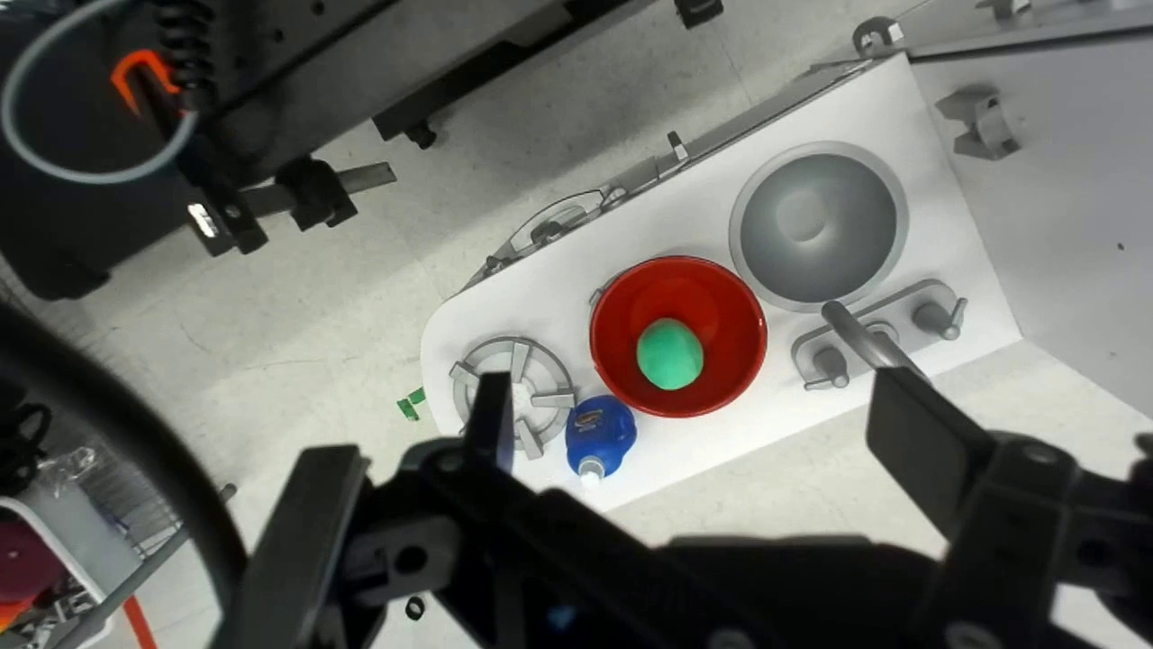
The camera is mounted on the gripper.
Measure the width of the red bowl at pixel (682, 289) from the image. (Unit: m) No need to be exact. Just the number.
0.17
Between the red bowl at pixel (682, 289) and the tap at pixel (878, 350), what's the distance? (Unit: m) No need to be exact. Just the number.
0.19
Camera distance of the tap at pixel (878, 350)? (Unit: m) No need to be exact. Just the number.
0.56
